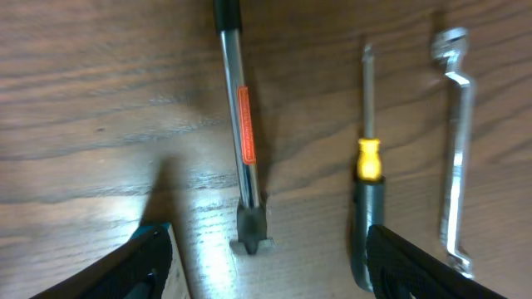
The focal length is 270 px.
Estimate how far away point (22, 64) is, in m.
0.129
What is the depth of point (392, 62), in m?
0.150
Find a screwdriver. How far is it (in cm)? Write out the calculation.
Pixel: (368, 217)
Endpoints: (356, 167), (381, 168)
Span in pixels = sqrt((381 - 356)^2 + (168 - 167)^2) = 25 px
Physical span: about 1.3 cm
Distance from the camera = focal length * physical span / span in pixels = 270 * 1.3 / 25 = 14.0 cm
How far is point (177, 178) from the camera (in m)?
0.153
